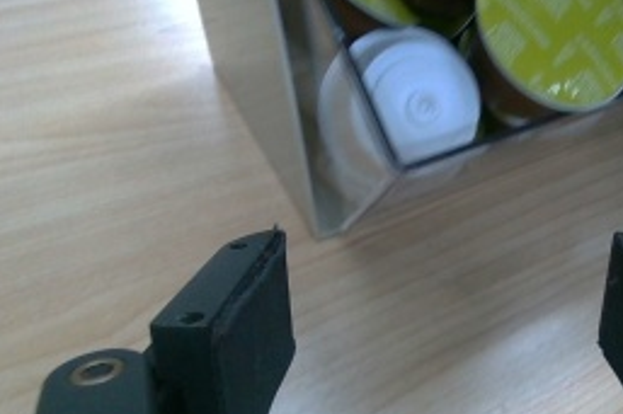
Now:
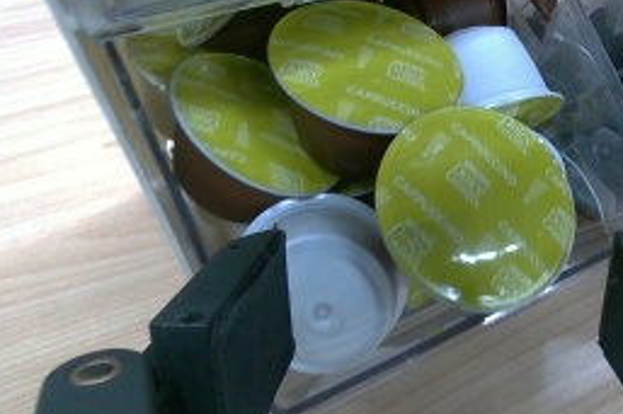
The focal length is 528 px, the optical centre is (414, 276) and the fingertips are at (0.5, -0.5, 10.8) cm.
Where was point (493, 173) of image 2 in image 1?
out of view
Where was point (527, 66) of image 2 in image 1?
out of view
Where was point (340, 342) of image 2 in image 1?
[439, 124]
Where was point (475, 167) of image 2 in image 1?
out of view
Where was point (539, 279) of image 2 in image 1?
[608, 89]
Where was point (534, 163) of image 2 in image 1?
out of view
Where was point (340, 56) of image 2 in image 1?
out of view
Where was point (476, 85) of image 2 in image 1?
out of view
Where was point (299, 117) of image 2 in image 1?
out of view
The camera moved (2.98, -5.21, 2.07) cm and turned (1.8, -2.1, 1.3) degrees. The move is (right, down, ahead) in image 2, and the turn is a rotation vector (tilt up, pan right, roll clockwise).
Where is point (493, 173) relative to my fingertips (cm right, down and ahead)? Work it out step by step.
In image 1: out of view, so can't triangulate
Depth by eye ≈ 13.3 cm
Right of the camera = (x − centre x) × depth ÷ focal length = (493 − 414) × 13.3 ÷ 528 = 2.0 cm
Down from the camera = (y − centre y) × depth ÷ focal length = (173 − 276) × 13.3 ÷ 528 = -2.6 cm
Offset = (right, down, depth) − fingertips = (2.0, -2.6, 13.3) − (0.5, -0.5, 10.8) = (1.5, -2.1, 2.5) cm
If I closed now, would that point be between the fingertips? no
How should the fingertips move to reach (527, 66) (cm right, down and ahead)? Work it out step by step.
In image 1: out of view, so can't triangulate
Depth by eye ≈ 16.4 cm
Right of the camera = (x − centre x) × depth ÷ focal length = (527 − 414) × 16.4 ÷ 528 = 3.5 cm
Down from the camera = (y − centre y) × depth ÷ focal length = (66 − 276) × 16.4 ÷ 528 = -6.5 cm
Offset = (right, down, depth) − fingertips = (3.5, -6.5, 16.4) − (0.5, -0.5, 10.8) = (3.0, -6.0, 5.6) cm
If I closed now, would that point be between the fingertips? no
